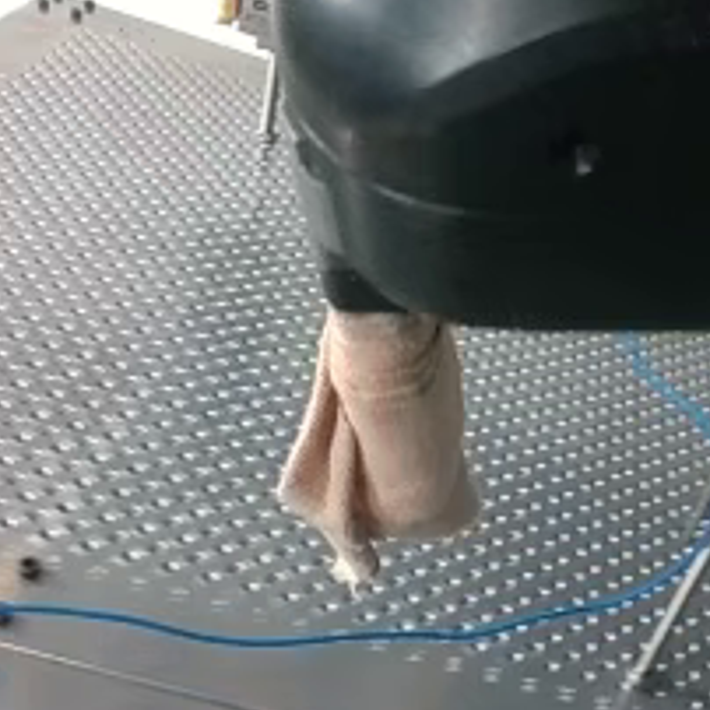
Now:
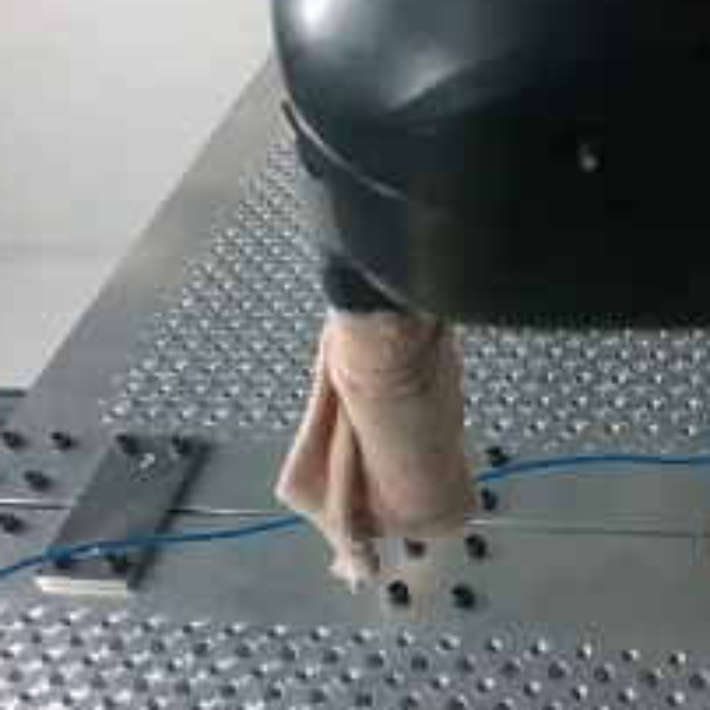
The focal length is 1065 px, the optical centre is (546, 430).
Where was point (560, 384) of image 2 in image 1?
[133, 504]
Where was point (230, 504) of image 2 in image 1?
out of view
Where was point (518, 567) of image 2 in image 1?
[9, 701]
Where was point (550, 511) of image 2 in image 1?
[69, 643]
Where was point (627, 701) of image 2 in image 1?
out of view
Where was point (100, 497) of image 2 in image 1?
out of view
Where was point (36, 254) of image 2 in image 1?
out of view
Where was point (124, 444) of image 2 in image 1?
out of view
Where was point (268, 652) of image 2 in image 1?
out of view
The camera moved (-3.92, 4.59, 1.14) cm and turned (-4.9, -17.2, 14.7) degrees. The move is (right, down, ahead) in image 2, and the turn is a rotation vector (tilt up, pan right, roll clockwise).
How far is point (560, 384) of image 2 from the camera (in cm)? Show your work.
Match in image 1: (133, 504)
Lens distortion: small
Corrected for the turn = (133, 504) rotated by (4.9, 17.2, -14.7) degrees = (488, 467)
Disparity in y = 467 - 384 = 83 px
Pixels from centre = 467 - 430 = 37 px
Depth = (focal length × move down - pixels from centre × move ahead) / disparity = (1065 × 4.59 - 37 × 1.14) / 83 = (4888.35 - 42.18) / 83 = 4846.17 / 83 = 58.4 cm
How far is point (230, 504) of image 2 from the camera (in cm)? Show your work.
Match in image 1: out of view, so can't triangulate
Depth by eye ≈ 54.2 cm
